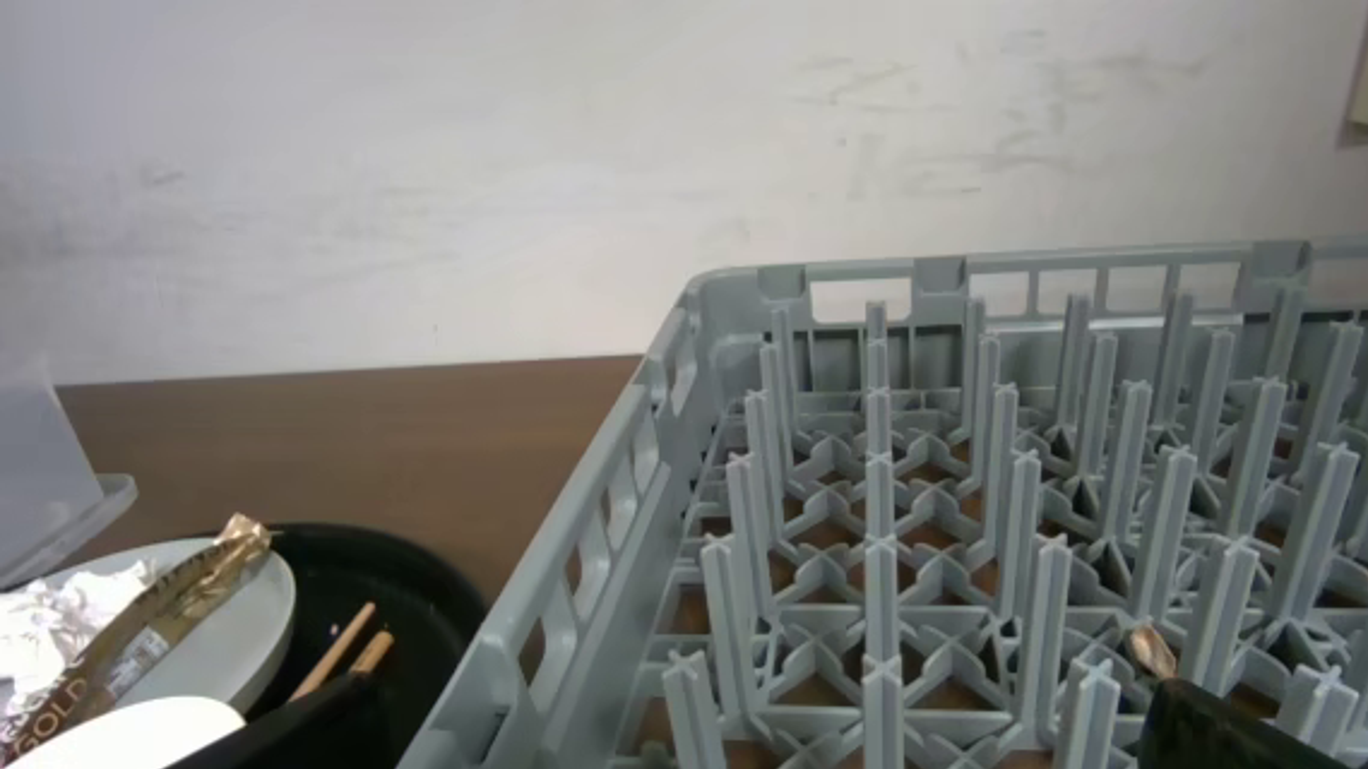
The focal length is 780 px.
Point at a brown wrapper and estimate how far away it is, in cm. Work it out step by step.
Pixel: (183, 597)
Endpoints: (112, 624), (153, 667)
Size in the image = sqrt((153 - 112)^2 + (667 - 624)^2) = 59 px
Real size: about 2.7 cm
Distance from the camera = focal length * real size / size in the image = 780 * 2.7 / 59 = 35.7 cm
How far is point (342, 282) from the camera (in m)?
0.64
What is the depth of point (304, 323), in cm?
66.3
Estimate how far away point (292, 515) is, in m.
0.48
